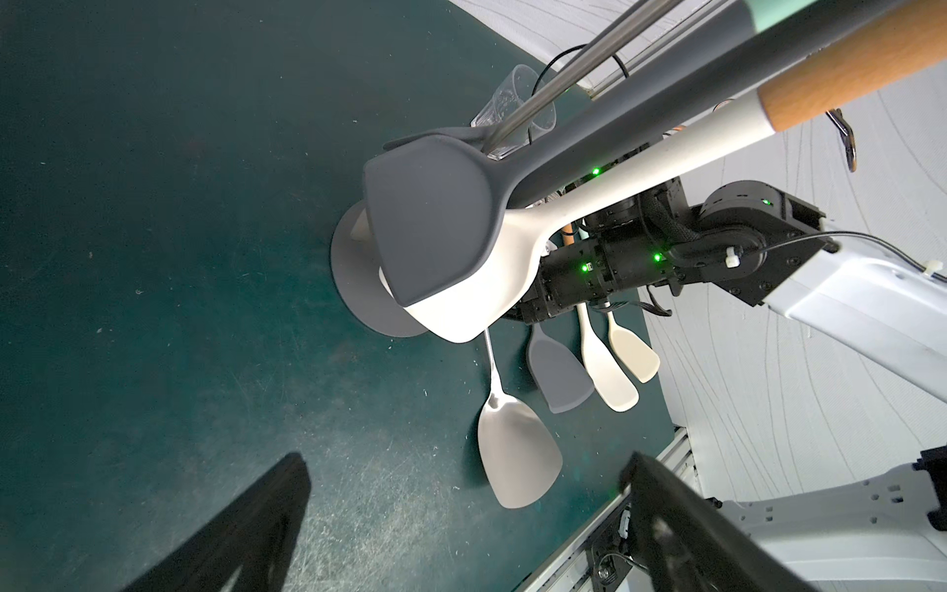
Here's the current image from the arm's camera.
| the steel spatula @ (517, 450) forward distance from tips along the gripper's axis | 183mm |
| the wooden handle @ (849, 67) depth along approach from the fingertips | 52mm |
| hand move to the grey spatula @ (431, 231) | left 22mm, up 25mm, forward 131mm |
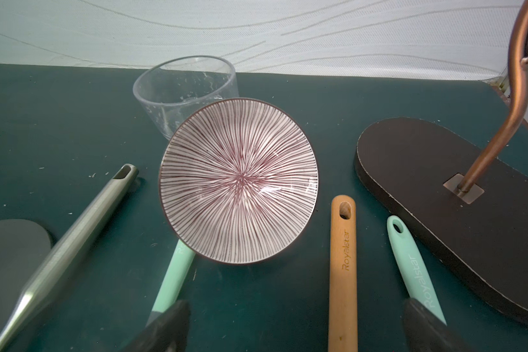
| the striped ceramic bowl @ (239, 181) forward distance from tips along the gripper's axis | 98mm |
| the tan wood-handled white spatula depth along approach from the fingertips | 59mm |
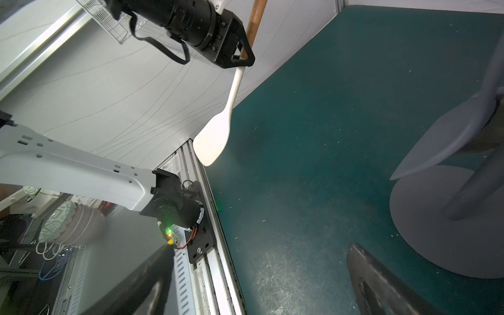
| the spatula @ (215, 138) forward distance from tips along the gripper's axis | 295mm |
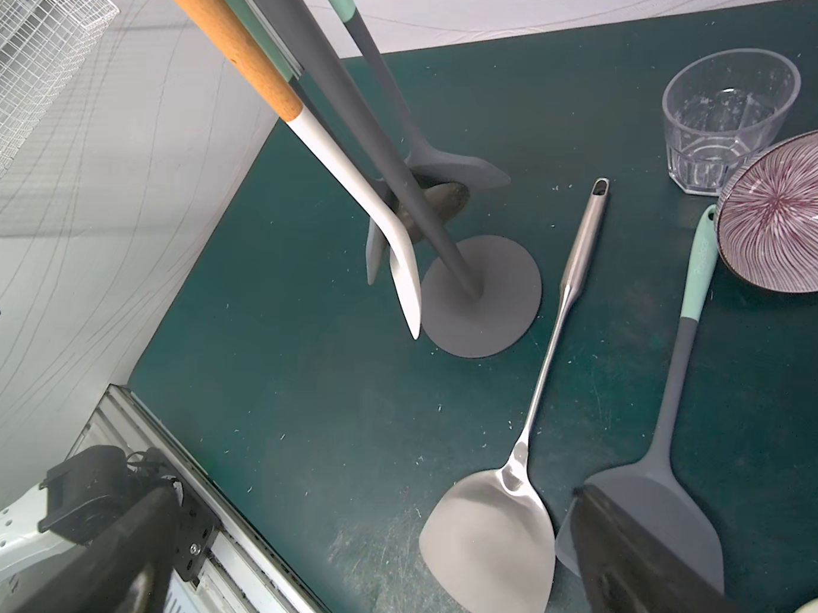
| the kitchen utensil rack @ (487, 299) forward distance from tips along the gripper's axis | 328mm |
